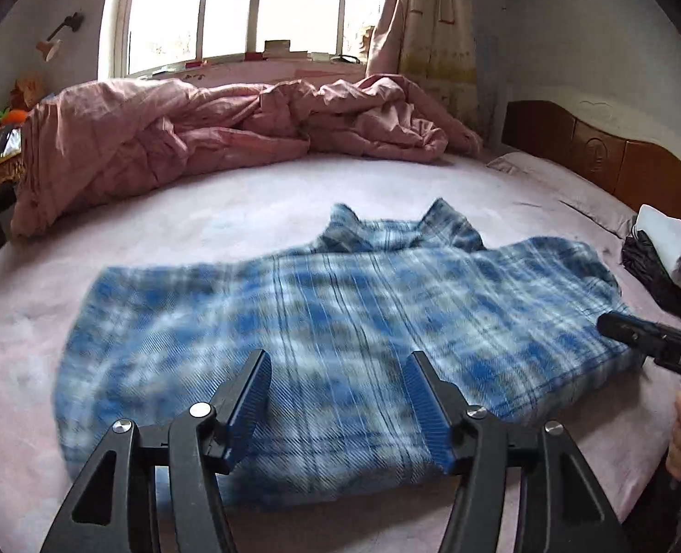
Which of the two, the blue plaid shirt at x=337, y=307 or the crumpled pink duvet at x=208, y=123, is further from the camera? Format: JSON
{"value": "crumpled pink duvet"}
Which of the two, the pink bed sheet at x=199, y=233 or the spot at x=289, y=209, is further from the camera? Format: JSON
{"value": "spot at x=289, y=209"}
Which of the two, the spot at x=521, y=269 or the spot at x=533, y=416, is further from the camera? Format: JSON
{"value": "spot at x=521, y=269"}
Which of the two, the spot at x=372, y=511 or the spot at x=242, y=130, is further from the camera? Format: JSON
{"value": "spot at x=242, y=130"}
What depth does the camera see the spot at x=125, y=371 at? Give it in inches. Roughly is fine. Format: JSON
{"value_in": 5}
